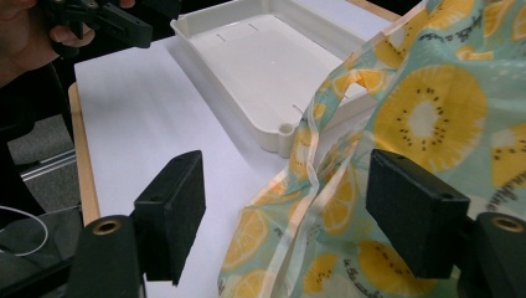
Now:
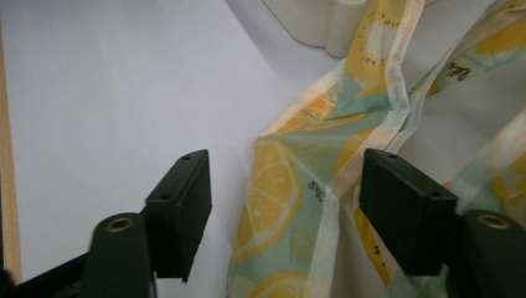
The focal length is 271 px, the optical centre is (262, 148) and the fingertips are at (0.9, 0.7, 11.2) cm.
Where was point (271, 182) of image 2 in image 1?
[252, 229]
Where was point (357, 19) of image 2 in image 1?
[290, 142]
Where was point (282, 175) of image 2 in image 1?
[258, 225]
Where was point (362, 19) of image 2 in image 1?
[293, 142]
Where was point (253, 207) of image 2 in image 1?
[242, 242]
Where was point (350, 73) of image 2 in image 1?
[292, 170]
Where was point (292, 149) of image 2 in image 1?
[265, 212]
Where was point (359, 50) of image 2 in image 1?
[294, 158]
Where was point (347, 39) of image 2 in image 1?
[288, 150]
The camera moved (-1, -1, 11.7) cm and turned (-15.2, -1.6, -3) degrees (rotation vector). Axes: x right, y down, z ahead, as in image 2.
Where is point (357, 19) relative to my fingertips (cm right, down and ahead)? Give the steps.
In image 1: (290, 142)
Lens distortion: small
Corrected for the turn = (290, 142) rotated by (15.2, 1.6, 3) degrees = (301, 70)
Parallax in x = 301 - 357 = -56 px
Pixels from centre = 301 - 262 = 39 px
Depth = (focal length · move right - pixels from centre · move ahead) / parallax = (271 · (-1) - 39 · 11.7) / (-56) = (-271 - 456.3) / (-56) = -727.3 / (-56) = 13.0 cm
Right of the camera = (x - centre x) · depth / focal length = (357 - 262) · 13.0 / 271 = 4.6 cm
Down from the camera = (y - centre y) · depth / focal length = (19 - 148) · 13.0 / 271 = -6.2 cm
From the fingertips = (right, down, depth) - fingertips = (4.6, -6.2, 13.0) - (0.9, 0.7, 11.2) = (3.7, -6.9, 1.8) cm
If I closed now, would that point be between the fingertips? no
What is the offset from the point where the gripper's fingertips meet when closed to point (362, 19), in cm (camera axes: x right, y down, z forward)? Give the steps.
In image 1: (293, 142)
Lens distortion: small
Corrected for the turn = (293, 142) rotated by (15.2, 1.6, 3) degrees = (304, 70)
Parallax in x = 304 - 362 = -58 px
Pixels from centre = 304 - 262 = 42 px
Depth = (focal length · move right - pixels from centre · move ahead) / parallax = (271 · (-1) - 42 · 11.7) / (-58) = (-271 - 491.4) / (-58) = -762.4 / (-58) = 13.1 cm
Right of the camera = (x - centre x) · depth / focal length = (362 - 262) · 13.1 / 271 = 4.8 cm
Down from the camera = (y - centre y) · depth / focal length = (19 - 148) · 13.1 / 271 = -6.2 cm
From the fingertips = (right, down, depth) - fingertips = (4.8, -6.2, 13.1) - (0.9, 0.7, 11.2) = (3.9, -6.9, 1.9) cm
If I closed now, would that point be between the fingertips? no
